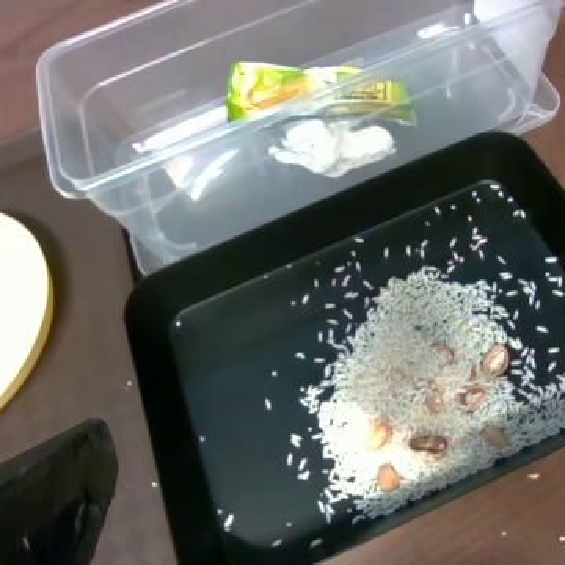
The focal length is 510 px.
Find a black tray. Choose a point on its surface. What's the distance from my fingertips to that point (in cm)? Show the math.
Where the fingertips would meet: pixel (358, 467), depth: about 9.5 cm
Black tray: pixel (223, 322), depth: about 32.9 cm
Ahead = object depth - fingertip depth = 32.9 - 9.5 = 23.4 cm
Right of the fingertips: about -8.7 cm
Down from the fingertips: about -0.8 cm
Distance = sqrt(ahead^2 + right^2 + down^2) = sqrt(23.4^2 + (-8.7)^2 + (-0.8)^2) = 25.0 cm
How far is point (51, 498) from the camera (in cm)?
7.7
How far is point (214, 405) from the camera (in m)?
0.307
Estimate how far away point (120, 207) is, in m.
0.290
